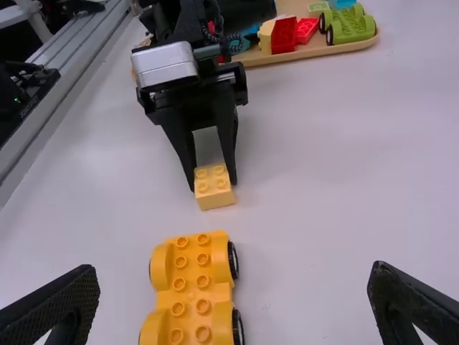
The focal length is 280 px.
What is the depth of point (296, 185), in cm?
25.7
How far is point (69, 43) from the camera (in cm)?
52.9
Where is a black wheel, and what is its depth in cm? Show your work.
Location: (232, 249)
Edges: (230, 241), (235, 279)
Apparent span = √((235 - 230)² + (279 - 241)²) = 38 px
Actual span ≈ 2.6 cm
Depth = focal length · actual span / apparent span = 280 · 2.6 / 38 = 19.2 cm
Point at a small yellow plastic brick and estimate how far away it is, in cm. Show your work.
Location: (214, 193)
Edges: (208, 166), (217, 207)
Apparent span = √((217 - 208)² + (207 - 166)²) = 42 px
Actual span ≈ 3.9 cm
Depth = focal length · actual span / apparent span = 280 · 3.9 / 42 = 26.0 cm
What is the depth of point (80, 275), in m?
0.085
